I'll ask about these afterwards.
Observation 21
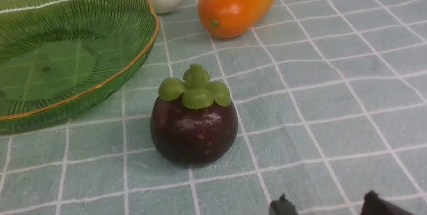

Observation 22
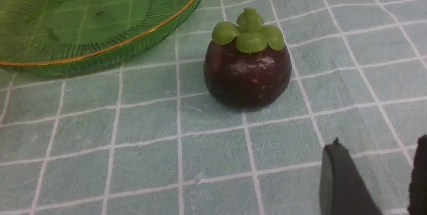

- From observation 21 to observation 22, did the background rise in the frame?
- Yes
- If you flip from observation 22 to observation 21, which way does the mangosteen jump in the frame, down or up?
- Down
